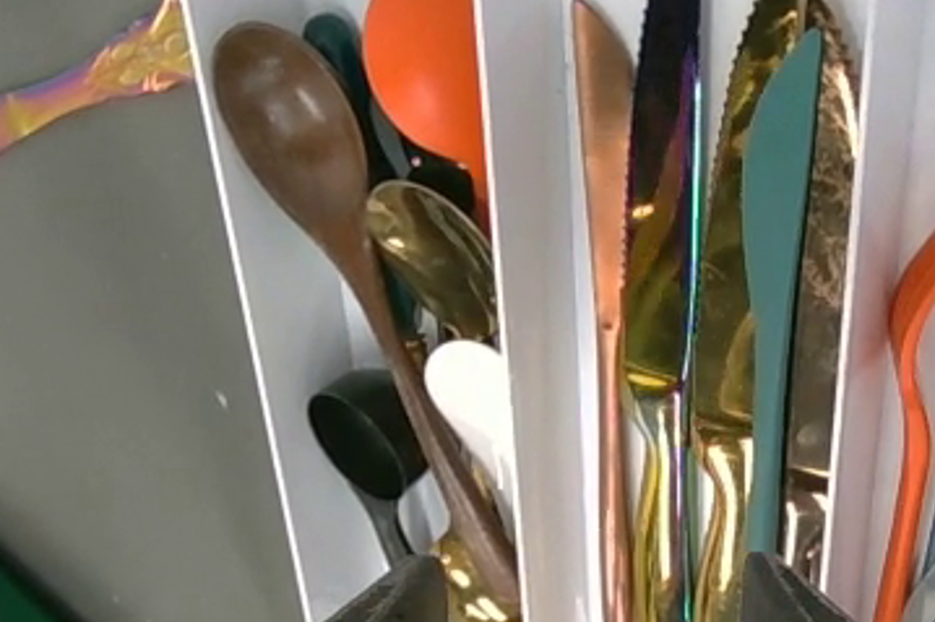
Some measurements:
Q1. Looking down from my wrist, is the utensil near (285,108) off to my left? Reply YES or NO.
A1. YES.

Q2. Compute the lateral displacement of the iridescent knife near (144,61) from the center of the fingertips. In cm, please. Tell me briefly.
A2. Around 13.3 cm to the left.

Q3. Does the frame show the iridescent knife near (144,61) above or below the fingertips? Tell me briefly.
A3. The iridescent knife near (144,61) appears above the fingertips in the frame.

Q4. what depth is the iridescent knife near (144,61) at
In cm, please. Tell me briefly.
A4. Its depth is about 29.5 cm.

